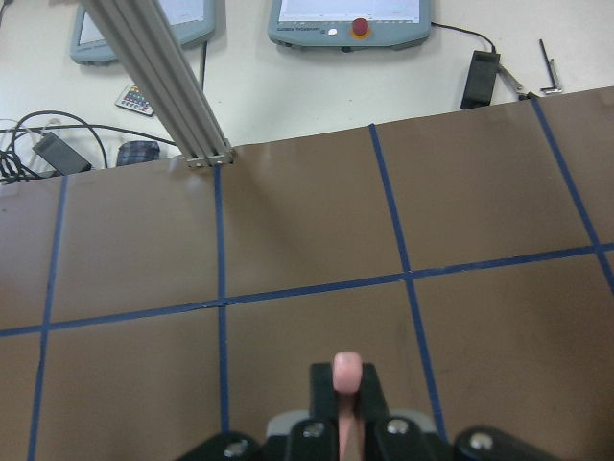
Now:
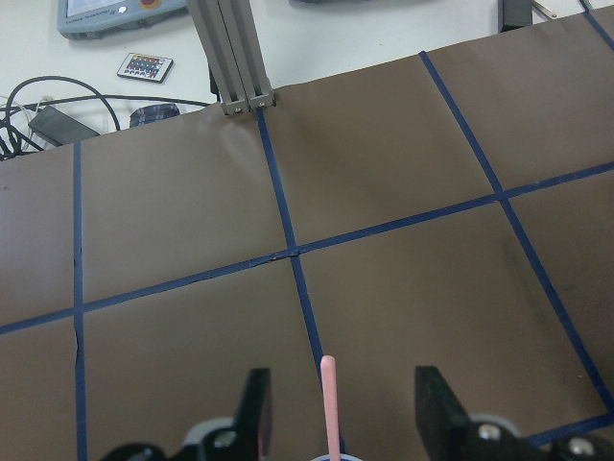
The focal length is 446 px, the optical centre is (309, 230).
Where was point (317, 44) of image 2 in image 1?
[293, 94]
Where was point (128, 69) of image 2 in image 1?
[124, 100]
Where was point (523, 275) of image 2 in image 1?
[407, 352]
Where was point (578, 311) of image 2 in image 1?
[445, 392]
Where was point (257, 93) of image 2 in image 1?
[215, 153]
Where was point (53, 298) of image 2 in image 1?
[27, 314]
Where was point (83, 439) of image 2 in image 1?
[34, 436]
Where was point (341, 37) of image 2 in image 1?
[316, 89]
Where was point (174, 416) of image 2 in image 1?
[103, 429]
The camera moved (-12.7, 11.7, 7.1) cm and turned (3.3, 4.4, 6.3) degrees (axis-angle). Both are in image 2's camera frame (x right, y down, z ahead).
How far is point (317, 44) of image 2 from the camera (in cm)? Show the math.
In image 1: (293, 94)
Lens distortion: small
Without the rotation = (293, 94) rotated by (-3.3, -4.4, -6.3) degrees = (246, 125)
Disparity in y = 125 - 44 = 81 px
Pixels from centre = 125 - 230 = -105 px
Depth = (focal length × move down - pixels from centre × move ahead) / disparity = (446 × 11.7 - (-105) × 7.1) / 81 = (5218.2 - (-745.5)) / 81 = 5963.7 / 81 = 73.6 cm
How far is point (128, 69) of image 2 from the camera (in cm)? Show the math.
In image 1: (124, 100)
Lens distortion: small
Without the rotation = (124, 100) rotated by (-3.3, -4.4, -6.3) degrees = (73, 146)
Disparity in y = 146 - 69 = 77 px
Pixels from centre = 146 - 230 = -84 px
Depth = (focal length × move down - pixels from centre × move ahead) / disparity = (446 × 11.7 - (-84) × 7.1) / 77 = (5218.2 - (-596.4)) / 77 = 5814.6 / 77 = 75.5 cm
